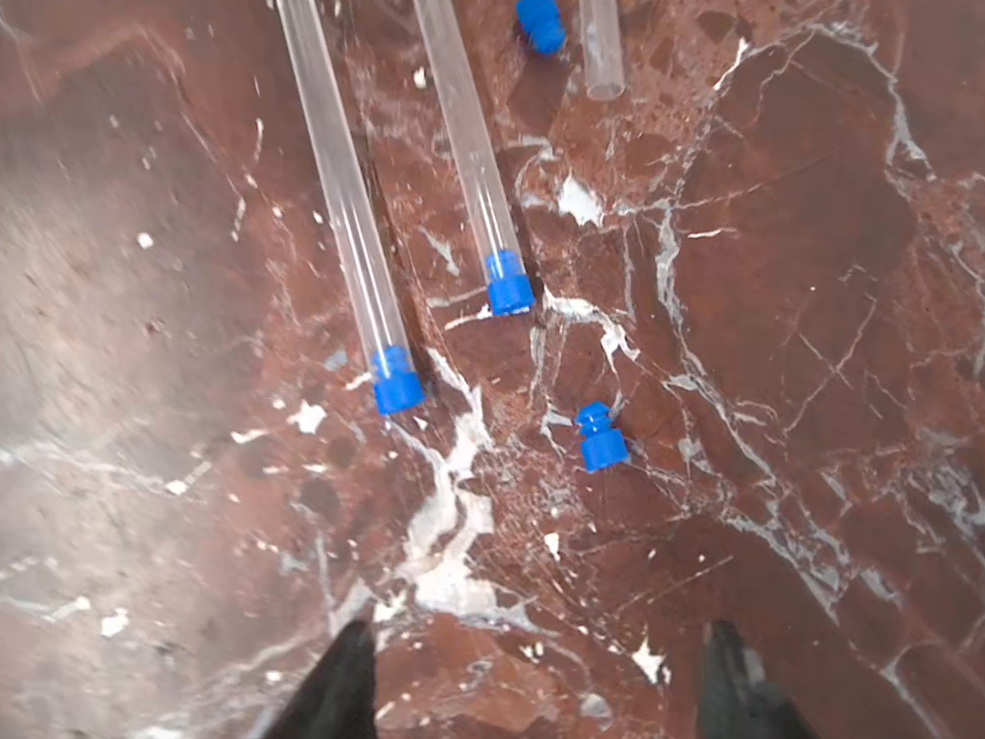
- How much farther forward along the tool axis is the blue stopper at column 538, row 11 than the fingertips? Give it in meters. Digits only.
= 0.209
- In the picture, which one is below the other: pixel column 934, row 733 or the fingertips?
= pixel column 934, row 733
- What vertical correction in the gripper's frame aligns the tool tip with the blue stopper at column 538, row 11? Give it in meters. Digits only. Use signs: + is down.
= -0.061
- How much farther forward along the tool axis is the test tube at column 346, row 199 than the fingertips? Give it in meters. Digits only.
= 0.159
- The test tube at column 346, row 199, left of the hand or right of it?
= left
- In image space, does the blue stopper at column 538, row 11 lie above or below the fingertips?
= above
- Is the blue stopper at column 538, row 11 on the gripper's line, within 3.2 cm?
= no
